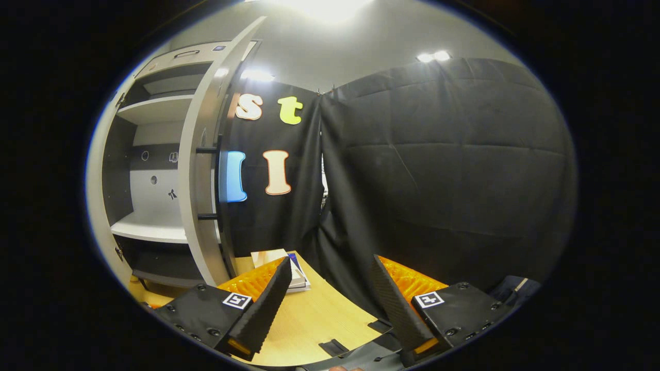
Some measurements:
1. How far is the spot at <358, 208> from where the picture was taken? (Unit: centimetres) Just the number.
89.3
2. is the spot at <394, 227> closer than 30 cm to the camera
No.
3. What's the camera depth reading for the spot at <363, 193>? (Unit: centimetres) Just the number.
84.7
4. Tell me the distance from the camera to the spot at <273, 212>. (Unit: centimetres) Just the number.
98.8
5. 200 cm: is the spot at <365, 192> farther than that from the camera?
No.
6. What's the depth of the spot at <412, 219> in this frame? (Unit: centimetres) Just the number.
61.8
